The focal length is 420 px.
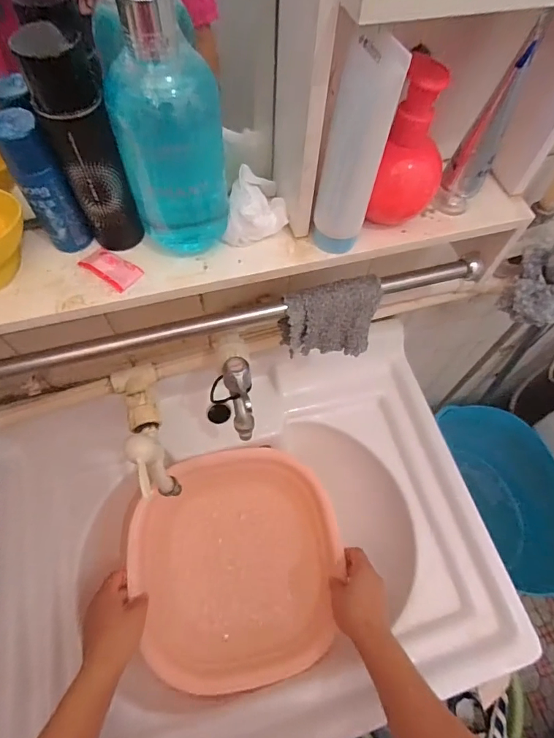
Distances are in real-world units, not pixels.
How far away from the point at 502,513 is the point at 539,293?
108.9cm

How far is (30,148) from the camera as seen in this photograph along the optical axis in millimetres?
262

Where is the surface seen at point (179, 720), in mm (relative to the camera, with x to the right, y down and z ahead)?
(-114, 411, 491)

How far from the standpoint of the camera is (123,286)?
0.320 meters

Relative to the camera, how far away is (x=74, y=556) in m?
0.540

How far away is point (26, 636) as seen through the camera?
1.570 feet

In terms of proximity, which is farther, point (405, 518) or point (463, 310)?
point (463, 310)

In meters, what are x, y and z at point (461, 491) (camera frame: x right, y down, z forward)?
(0.251, 0.166, 0.571)

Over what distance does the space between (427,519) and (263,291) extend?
0.381 metres

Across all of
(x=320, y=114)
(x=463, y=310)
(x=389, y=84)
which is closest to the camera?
(x=389, y=84)

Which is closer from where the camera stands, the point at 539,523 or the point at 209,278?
the point at 209,278

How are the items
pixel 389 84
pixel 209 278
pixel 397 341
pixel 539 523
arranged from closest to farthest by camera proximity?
pixel 389 84, pixel 209 278, pixel 397 341, pixel 539 523

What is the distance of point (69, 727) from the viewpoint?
353 millimetres

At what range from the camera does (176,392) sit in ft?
1.984

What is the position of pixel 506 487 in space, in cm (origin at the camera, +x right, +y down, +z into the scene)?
(71.6, 36.8, 130.8)

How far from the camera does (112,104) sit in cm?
24.0

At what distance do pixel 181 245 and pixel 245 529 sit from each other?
0.456 metres

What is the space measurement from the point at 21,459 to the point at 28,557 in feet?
0.415

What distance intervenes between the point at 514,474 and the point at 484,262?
106.9 centimetres

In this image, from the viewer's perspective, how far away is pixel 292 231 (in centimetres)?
35.0

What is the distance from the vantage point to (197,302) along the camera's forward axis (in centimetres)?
50.0

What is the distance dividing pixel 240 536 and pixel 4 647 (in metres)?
0.305

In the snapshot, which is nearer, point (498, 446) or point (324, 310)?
point (324, 310)
